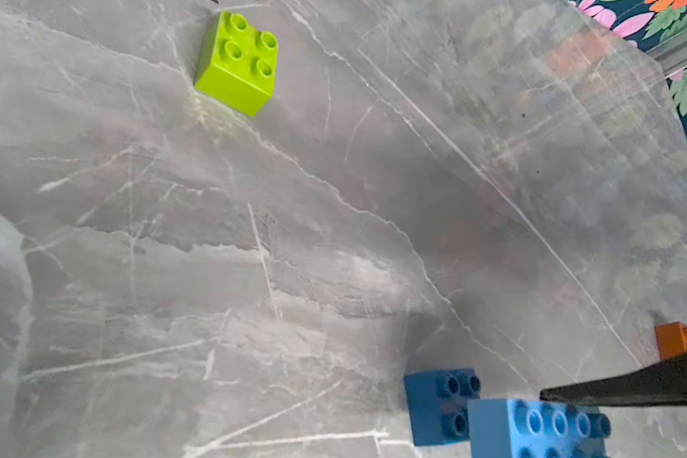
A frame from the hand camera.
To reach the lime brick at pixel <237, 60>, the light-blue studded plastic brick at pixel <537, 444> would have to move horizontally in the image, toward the left.
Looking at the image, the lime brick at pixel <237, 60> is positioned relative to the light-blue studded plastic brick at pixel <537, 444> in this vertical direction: up.
